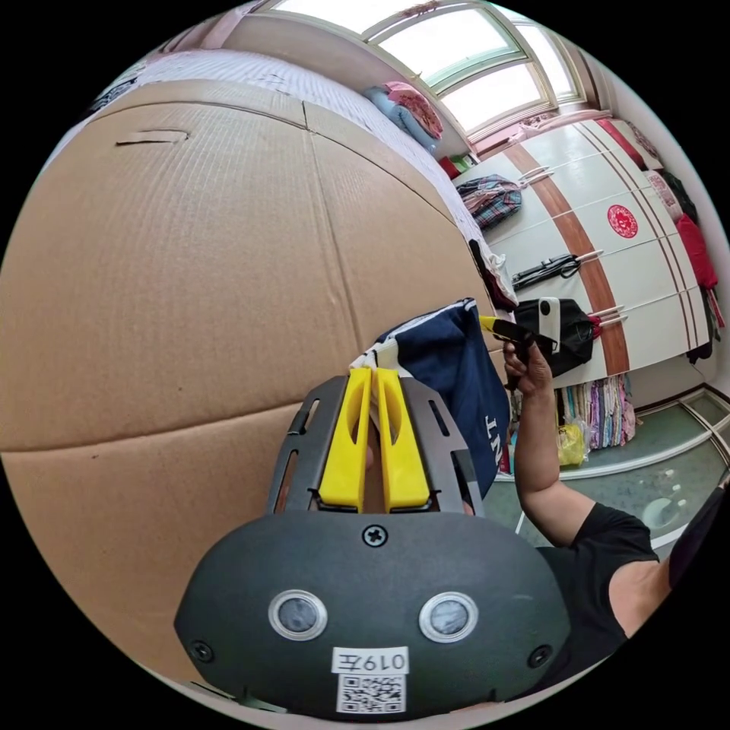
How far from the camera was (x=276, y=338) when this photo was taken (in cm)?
19.5

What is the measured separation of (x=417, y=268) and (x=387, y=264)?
0.11m

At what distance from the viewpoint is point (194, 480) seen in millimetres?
119

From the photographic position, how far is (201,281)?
15.1 cm

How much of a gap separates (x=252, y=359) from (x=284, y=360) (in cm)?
3.1

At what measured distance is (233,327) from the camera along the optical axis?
16.8 cm

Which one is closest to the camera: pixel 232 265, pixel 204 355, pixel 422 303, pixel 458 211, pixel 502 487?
pixel 204 355

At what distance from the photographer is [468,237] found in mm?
1055

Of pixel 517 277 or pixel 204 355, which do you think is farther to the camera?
pixel 517 277

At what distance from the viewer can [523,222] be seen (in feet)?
5.52

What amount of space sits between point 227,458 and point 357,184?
1.722ft

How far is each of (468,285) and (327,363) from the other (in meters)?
0.66

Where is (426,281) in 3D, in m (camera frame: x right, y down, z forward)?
(0.126, -0.192, 0.437)

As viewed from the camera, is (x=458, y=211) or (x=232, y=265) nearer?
(x=232, y=265)

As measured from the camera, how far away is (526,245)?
1.75 meters

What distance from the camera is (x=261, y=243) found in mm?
197

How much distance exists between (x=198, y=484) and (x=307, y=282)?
0.23 meters

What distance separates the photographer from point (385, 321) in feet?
1.01

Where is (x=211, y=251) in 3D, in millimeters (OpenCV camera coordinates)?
(-157, -117, 158)

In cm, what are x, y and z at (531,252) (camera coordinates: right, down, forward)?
(177.1, -126.9, 171.9)

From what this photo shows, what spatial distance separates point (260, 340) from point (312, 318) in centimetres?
6.5

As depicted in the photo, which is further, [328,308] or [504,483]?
[504,483]

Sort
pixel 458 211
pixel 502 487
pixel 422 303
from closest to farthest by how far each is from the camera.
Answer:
pixel 422 303 → pixel 458 211 → pixel 502 487
